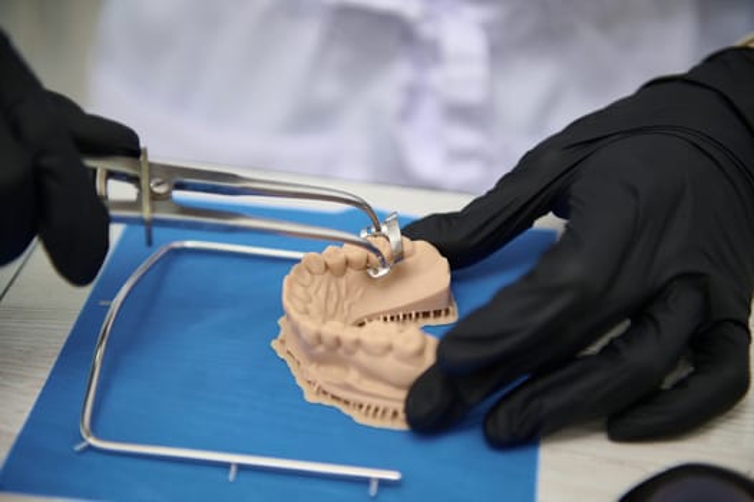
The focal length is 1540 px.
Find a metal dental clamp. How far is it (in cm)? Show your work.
Location: (228, 184)
Edges: (96, 178), (400, 235)
Size in the image = √((400 - 96)² + (235 - 178)²) = 309 px
Physical size ≈ 11.0 cm
Depth = focal length × physical size / size in the image = 1540 × 11.0 / 309 = 54.8 cm
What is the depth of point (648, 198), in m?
0.562
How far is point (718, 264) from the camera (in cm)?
56.3
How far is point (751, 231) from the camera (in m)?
0.590
